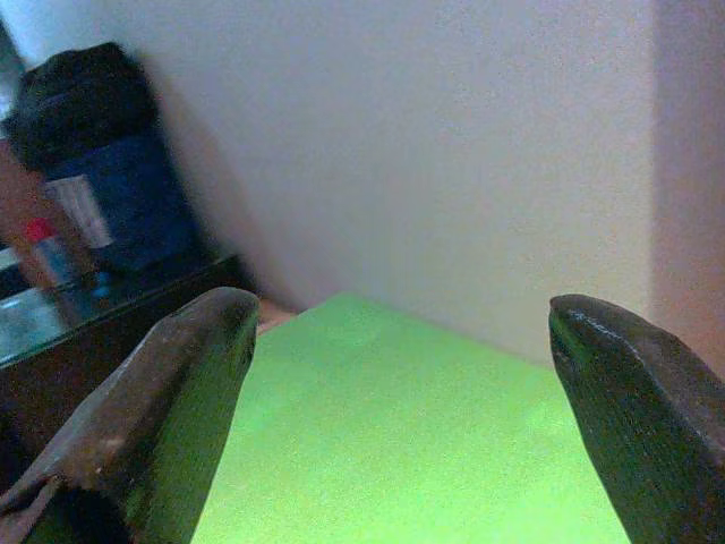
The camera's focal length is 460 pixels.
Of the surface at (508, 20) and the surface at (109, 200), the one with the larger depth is the surface at (109, 200).
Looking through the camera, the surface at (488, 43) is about 0.398 m away.
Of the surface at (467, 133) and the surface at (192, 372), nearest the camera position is the surface at (192, 372).
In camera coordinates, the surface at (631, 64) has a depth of 0.329 m.
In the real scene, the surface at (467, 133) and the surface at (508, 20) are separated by 0.111 m, point to point.
